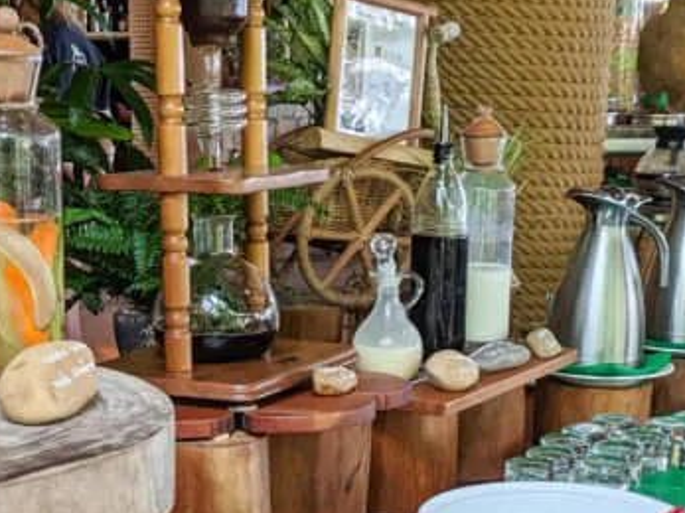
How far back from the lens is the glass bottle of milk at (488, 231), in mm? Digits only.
2252
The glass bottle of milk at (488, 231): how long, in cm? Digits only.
25.2
